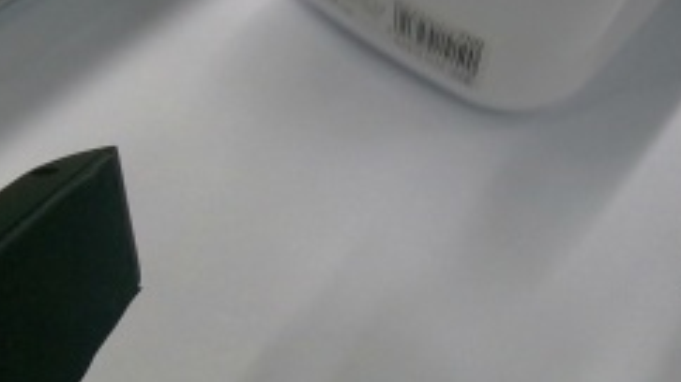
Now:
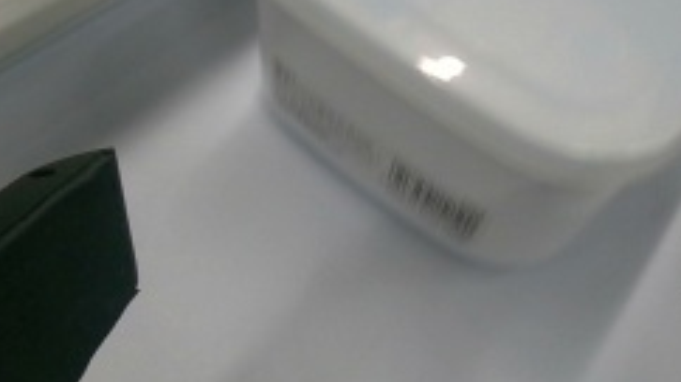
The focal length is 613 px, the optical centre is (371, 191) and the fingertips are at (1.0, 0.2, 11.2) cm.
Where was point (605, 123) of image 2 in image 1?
out of view
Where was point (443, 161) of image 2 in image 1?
out of view
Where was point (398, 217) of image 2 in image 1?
[408, 69]
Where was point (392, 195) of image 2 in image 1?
[399, 45]
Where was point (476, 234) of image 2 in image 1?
[480, 69]
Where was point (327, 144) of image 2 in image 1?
[338, 5]
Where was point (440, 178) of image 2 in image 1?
[440, 12]
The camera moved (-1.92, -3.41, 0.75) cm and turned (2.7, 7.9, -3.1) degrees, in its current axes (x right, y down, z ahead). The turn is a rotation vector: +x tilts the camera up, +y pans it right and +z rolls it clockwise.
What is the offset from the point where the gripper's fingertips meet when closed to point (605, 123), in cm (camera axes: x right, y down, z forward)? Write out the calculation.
Same point in image 1: out of view, so can't triangulate
Estimated depth ~ 11.9 cm
Right of the camera = (x - centre x) * depth / focal length = (605 - 371) * 11.9 / 613 = 4.5 cm
Down from the camera = (y - centre y) * depth / focal length = (123 - 191) * 11.9 / 613 = -1.3 cm
Offset = (right, down, depth) - fingertips = (4.5, -1.3, 11.9) - (1.0, 0.2, 11.2) = (3.5, -1.5, 0.7) cm
Between the fingers? maybe
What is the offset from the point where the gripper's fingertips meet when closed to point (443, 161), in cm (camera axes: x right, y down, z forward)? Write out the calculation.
Same point in image 1: out of view, so can't triangulate
Estimated depth ~ 14.4 cm
Right of the camera = (x - centre x) * depth / focal length = (443 - 371) * 14.4 / 613 = 1.7 cm
Down from the camera = (y - centre y) * depth / focal length = (161 - 191) * 14.4 / 613 = -0.7 cm
Offset = (right, down, depth) - fingertips = (1.7, -0.7, 14.4) - (1.0, 0.2, 11.2) = (0.7, -0.9, 3.2) cm
Between the fingers? no
